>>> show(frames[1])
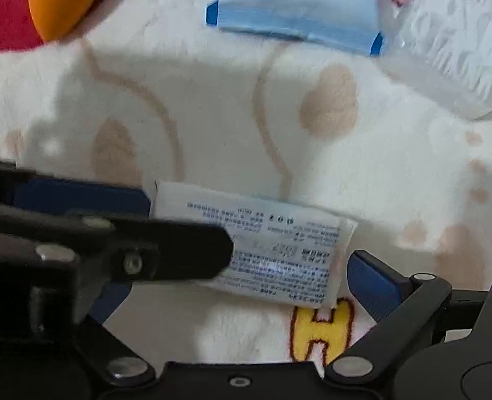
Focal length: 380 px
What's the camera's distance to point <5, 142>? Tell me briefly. Looks like 179 mm.
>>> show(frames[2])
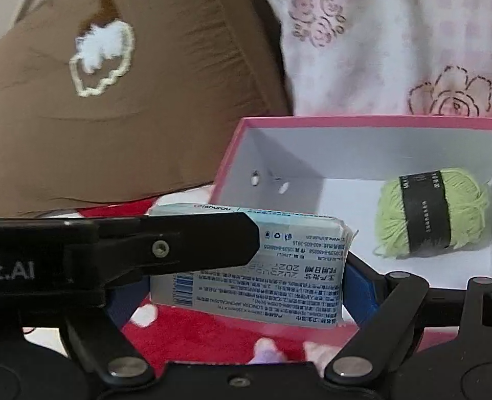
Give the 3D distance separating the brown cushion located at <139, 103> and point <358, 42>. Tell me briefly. They're about 243 mm apart.
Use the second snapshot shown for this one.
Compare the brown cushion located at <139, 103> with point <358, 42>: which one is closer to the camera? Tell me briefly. The closer one is point <358, 42>.
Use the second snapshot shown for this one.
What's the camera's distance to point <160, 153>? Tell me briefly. Maybe 443 mm.
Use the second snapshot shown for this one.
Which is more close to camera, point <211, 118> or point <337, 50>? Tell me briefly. Pretty sure it's point <337, 50>.
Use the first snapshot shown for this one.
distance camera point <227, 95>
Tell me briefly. I'd estimate 177 mm.
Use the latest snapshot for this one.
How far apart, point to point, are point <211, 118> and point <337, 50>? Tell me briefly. Approximately 159 mm.
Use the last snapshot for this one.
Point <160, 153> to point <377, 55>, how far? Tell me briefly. I'd say 265 mm.
